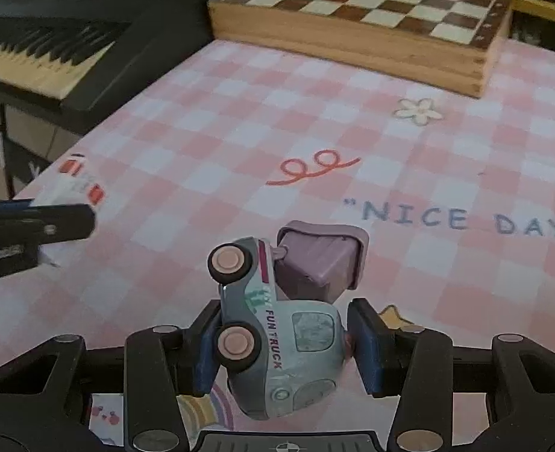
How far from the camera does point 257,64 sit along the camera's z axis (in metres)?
0.411

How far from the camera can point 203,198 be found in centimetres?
29.9

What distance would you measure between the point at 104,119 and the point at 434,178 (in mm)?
303

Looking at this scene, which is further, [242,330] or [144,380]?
[242,330]

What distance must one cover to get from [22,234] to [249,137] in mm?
208

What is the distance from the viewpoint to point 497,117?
32.1cm

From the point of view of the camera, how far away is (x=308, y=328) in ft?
0.377

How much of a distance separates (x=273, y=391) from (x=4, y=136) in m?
1.284

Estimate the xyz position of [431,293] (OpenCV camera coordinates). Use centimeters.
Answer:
(8.2, 3.7, 23.0)

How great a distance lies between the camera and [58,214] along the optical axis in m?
0.185

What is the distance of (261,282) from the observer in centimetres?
12.3

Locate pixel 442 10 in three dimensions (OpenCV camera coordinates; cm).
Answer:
(15.0, -19.5, 35.6)

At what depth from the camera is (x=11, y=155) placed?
109.1 centimetres

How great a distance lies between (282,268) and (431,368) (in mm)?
68

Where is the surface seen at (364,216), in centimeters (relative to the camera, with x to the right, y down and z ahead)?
(5.3, -0.5, 27.1)

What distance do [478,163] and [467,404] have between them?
17.5cm

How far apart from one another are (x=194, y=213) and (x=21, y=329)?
136 millimetres

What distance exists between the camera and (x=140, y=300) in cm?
25.0

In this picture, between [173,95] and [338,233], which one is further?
[173,95]

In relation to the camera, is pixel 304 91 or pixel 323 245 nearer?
pixel 323 245

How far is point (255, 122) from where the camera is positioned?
348 mm

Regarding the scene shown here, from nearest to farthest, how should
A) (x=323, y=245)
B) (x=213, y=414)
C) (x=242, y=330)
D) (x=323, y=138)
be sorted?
(x=242, y=330)
(x=323, y=245)
(x=213, y=414)
(x=323, y=138)

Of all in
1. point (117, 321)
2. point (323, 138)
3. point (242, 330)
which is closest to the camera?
point (242, 330)
